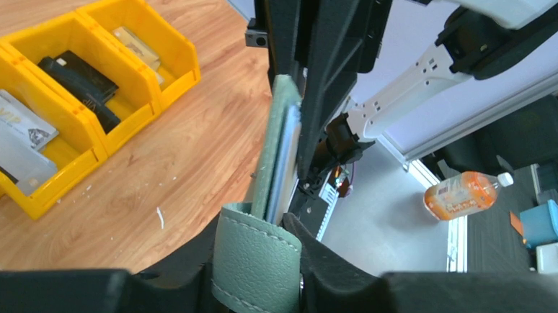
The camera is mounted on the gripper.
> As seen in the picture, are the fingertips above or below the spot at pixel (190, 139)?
In the picture, the fingertips are below the spot at pixel (190, 139).
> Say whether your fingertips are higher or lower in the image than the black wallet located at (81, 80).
In the image, the fingertips appear lower than the black wallet located at (81, 80).
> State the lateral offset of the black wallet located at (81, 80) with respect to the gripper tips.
Close to 26.8 centimeters left.
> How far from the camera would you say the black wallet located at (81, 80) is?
Somewhere near 45.5 centimeters.
